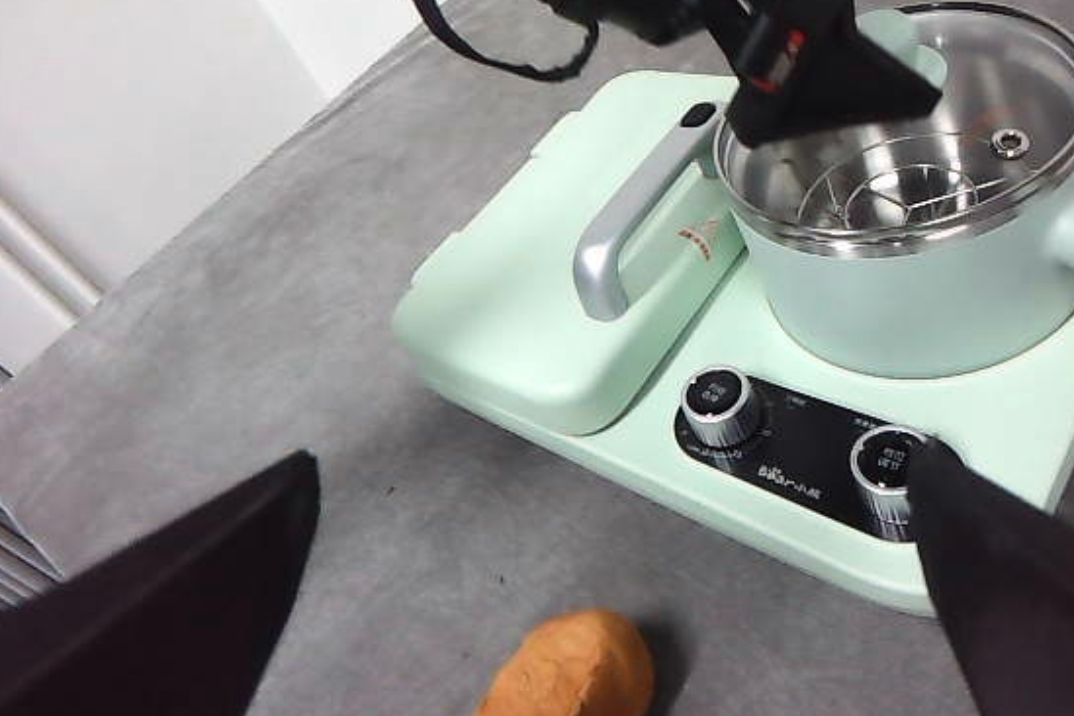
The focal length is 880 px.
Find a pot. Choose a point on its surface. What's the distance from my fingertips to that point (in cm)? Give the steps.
Where the fingertips would meet: at (619, 477), depth ≈ 12.3 cm
Pot: at (924, 247), depth ≈ 33.6 cm
Forward = object depth - fingertip depth = 33.6 - 12.3 = 21.3 cm
Right of the fingertips ≈ 11.8 cm
Down from the fingertips ≈ -3.6 cm
Straight-line distance = sqrt(forward^2 + right^2 + down^2) = sqrt(21.3^2 + 11.8^2 + (-3.6)^2) = 24.6 cm
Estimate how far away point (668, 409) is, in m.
0.43
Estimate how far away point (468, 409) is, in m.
0.52
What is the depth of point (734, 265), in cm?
48.2
